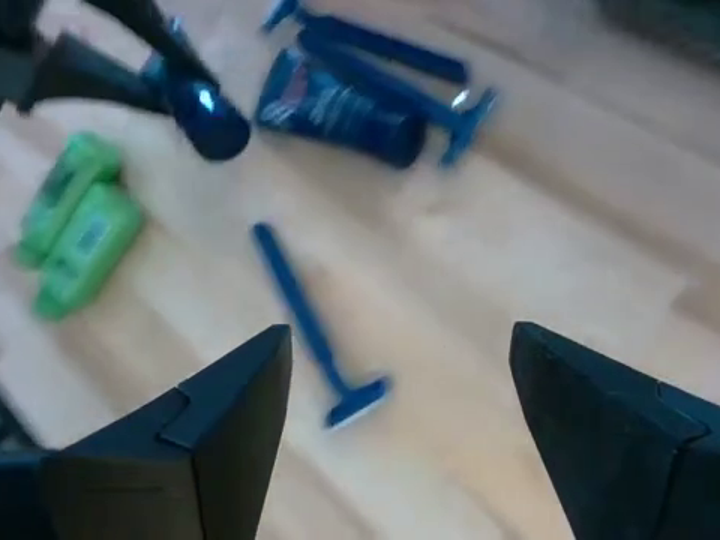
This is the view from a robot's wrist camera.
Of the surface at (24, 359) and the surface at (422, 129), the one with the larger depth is the surface at (24, 359).
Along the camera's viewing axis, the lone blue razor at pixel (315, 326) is 24.9 cm out.
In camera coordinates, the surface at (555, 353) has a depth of 9.6 cm.
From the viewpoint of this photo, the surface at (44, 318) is 34.8 cm away.
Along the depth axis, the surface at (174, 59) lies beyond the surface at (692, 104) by 3.3 cm.
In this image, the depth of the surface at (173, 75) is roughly 23.3 cm.
